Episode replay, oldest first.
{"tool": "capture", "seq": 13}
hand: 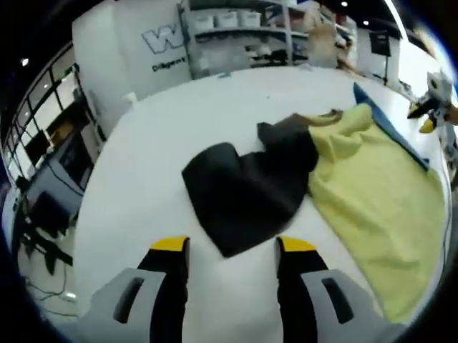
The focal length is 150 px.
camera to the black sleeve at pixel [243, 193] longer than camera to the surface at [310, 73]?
No.
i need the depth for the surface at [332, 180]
Roughly 0.15 m.
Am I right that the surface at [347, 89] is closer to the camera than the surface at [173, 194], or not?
No.
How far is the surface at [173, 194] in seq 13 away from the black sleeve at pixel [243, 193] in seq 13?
Around 0.09 m.
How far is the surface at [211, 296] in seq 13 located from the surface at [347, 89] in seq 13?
Roughly 0.83 m.
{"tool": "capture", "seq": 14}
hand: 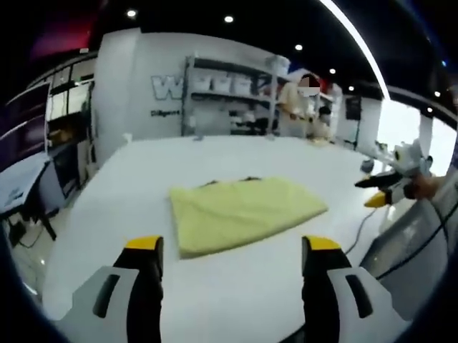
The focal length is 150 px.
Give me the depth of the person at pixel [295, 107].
1.59 m, roughly.
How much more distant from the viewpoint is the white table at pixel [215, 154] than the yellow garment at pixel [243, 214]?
0.42 m behind.
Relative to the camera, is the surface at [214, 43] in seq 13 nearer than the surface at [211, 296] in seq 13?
No.
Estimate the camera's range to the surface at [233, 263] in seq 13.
0.11 m or so.
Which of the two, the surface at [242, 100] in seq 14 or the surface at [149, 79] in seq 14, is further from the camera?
I'd go with the surface at [242, 100] in seq 14.
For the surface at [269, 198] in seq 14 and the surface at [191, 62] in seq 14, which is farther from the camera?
The surface at [191, 62] in seq 14 is more distant.
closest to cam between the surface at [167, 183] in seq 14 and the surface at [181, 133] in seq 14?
the surface at [167, 183] in seq 14
